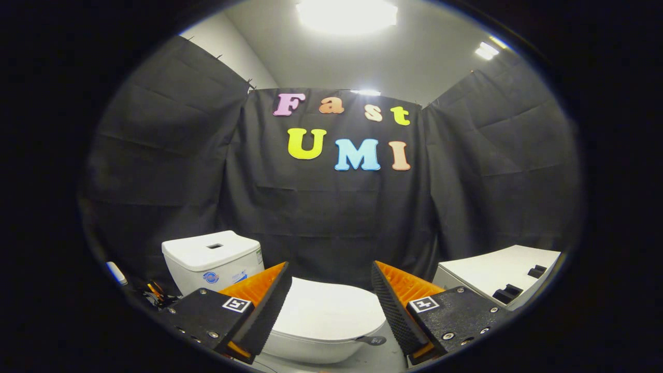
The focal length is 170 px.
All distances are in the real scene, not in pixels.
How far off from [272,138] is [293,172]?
0.40m

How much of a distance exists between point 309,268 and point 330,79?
362.8 centimetres

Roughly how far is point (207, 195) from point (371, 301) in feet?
4.05

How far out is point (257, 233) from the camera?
1.13 meters

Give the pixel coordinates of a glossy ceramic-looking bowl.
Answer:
[316,352]

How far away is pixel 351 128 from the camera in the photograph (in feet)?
4.65

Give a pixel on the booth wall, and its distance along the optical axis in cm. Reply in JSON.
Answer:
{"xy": [331, 217], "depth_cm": 122.4}

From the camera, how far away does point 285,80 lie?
277.6 centimetres

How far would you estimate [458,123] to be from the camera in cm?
98.9

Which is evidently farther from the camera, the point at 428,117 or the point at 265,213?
the point at 428,117

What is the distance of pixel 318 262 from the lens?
1136mm

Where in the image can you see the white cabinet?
(497, 274)

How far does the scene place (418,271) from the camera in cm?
105.6

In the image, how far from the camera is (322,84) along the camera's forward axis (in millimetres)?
2842

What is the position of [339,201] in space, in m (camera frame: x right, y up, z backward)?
(0.016, -0.065, -1.258)

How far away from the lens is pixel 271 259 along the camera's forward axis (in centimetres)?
110.6

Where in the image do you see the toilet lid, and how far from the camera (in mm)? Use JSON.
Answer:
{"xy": [331, 311], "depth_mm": 365}

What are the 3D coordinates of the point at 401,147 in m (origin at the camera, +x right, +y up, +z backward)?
(0.576, 0.475, -1.391)

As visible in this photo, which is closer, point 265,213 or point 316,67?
point 265,213

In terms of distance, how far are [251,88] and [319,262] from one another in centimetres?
237.2

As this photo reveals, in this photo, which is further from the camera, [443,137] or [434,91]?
[434,91]

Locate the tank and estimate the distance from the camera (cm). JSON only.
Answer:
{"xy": [210, 261], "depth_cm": 31.5}
